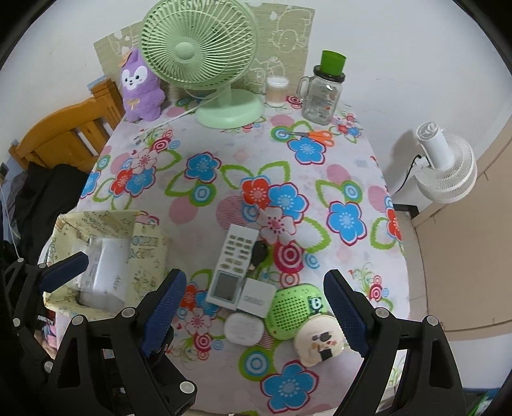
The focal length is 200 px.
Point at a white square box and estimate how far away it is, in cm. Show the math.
Pixel: (256, 298)
Edges: (241, 292), (271, 303)
Apparent size = √((271 - 241)² + (303 - 292)²) = 32 px
True size ≈ 4.2 cm
Depth = focal length × true size / apparent size = 200 × 4.2 / 32 = 26.2 cm
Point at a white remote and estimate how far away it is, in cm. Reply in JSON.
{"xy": [235, 266], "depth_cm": 27.1}
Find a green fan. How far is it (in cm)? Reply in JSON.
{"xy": [205, 54], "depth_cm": 22.2}
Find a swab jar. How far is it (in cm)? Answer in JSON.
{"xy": [277, 91], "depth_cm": 41.7}
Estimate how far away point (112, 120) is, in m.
0.469
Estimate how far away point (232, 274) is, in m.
0.266
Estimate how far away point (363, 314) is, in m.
0.069
